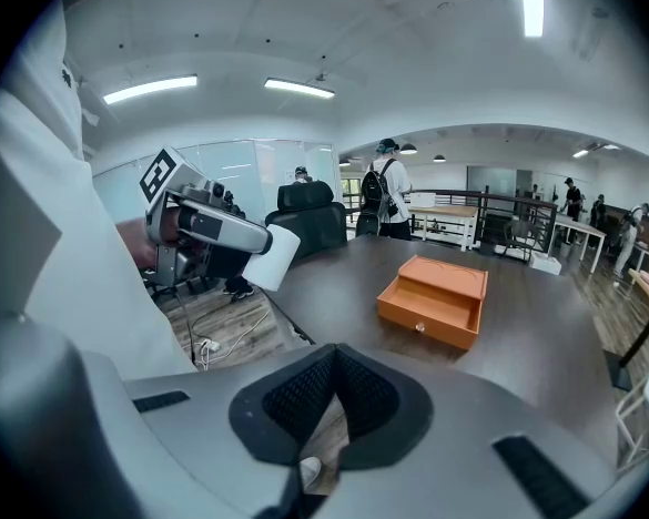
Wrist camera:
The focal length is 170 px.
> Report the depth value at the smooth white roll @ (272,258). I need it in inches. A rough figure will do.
6 inches
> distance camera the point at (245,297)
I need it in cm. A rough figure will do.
215 centimeters
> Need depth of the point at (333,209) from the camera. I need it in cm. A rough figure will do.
111 centimeters
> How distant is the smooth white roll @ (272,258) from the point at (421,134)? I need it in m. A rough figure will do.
4.30 meters
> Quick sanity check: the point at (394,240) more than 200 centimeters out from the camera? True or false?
false
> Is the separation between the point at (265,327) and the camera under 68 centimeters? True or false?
false
